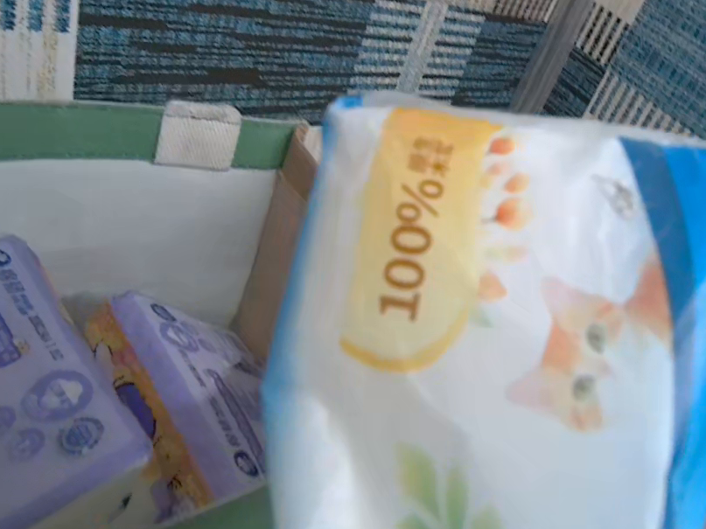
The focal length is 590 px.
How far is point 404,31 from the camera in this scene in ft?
2.092

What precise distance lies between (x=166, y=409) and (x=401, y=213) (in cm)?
27.5

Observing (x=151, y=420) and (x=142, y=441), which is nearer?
(x=142, y=441)

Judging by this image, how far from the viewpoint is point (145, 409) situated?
32.9 cm

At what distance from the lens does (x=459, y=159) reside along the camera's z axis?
2.89 inches

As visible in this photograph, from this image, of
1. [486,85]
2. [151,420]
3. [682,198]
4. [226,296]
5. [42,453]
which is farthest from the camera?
[486,85]

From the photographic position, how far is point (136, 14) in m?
0.483

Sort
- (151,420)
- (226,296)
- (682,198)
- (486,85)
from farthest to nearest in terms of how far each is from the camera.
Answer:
1. (486,85)
2. (226,296)
3. (151,420)
4. (682,198)

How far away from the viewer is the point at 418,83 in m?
0.703

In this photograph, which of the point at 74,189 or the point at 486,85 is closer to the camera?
the point at 74,189

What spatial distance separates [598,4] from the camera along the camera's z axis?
0.712 meters

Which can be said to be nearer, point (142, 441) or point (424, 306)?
point (424, 306)

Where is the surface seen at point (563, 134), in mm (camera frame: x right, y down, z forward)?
(28, -16, 73)

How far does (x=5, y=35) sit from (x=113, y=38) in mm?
64

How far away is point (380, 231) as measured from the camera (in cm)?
7.4

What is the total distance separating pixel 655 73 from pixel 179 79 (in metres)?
0.537

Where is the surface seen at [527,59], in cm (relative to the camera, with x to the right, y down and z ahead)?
(24.7, -27.4, 78.9)

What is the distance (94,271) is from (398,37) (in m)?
0.394

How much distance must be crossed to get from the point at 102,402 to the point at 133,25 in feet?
0.990

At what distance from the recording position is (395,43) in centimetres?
64.1

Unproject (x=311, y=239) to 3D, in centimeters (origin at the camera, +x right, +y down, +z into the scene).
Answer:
(-0.4, -0.3, 8.0)

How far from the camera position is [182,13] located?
1.644 feet
